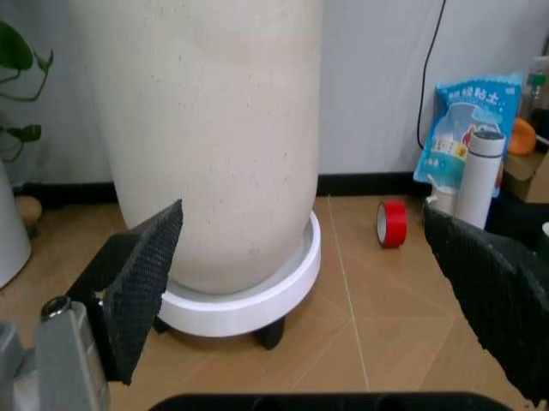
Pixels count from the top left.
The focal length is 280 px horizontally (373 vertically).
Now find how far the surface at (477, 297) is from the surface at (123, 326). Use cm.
The surface at (123, 326) and the surface at (477, 297) sit about 11.2 cm from each other.
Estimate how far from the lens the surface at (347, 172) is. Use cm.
Looking through the camera, the surface at (347, 172) is about 93.2 cm away.
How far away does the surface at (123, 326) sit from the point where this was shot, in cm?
Relative to the camera, the surface at (123, 326) sits at a depth of 7.6 cm.
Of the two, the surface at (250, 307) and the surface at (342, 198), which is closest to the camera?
Of the surface at (250, 307) and the surface at (342, 198), the shallower in depth is the surface at (250, 307).
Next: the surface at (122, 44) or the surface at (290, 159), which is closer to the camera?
Between the surface at (122, 44) and the surface at (290, 159), the one closer to the camera is the surface at (122, 44).
